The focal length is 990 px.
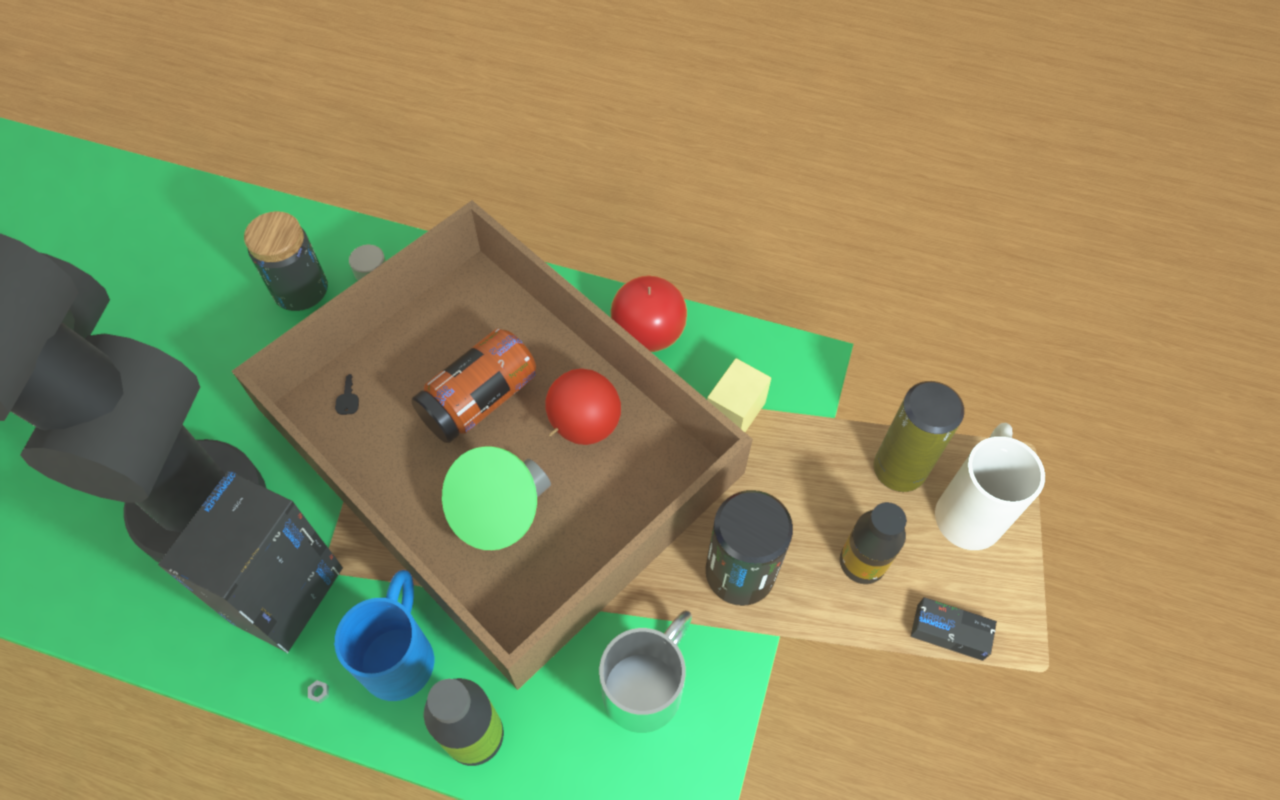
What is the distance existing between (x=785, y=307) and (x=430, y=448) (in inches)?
51.45

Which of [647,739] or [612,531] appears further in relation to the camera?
[612,531]

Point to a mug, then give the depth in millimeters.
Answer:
[644,676], 879 millimeters

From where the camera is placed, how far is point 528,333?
1.053m

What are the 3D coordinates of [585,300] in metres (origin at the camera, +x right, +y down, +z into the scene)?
(-0.054, -0.099, 0.987)

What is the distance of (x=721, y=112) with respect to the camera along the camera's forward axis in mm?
2436

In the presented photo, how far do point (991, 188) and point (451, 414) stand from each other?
5.842 ft

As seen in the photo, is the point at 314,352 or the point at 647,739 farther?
the point at 314,352

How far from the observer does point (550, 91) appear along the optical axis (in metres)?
2.467

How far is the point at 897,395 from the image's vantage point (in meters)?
2.051

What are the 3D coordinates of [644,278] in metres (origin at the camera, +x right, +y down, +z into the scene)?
(0.005, -0.124, 1.012)

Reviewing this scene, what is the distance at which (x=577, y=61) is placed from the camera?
251.9 centimetres

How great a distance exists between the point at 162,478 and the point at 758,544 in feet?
1.639

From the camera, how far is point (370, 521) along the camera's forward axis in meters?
0.875

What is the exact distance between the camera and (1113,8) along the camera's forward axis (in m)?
2.629

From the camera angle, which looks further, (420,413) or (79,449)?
(420,413)

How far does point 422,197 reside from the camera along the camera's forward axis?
2.299 m

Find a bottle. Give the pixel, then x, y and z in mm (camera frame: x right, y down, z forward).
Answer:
(463, 721), at (-133, 243, 746)

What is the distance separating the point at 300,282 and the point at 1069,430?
158.6cm
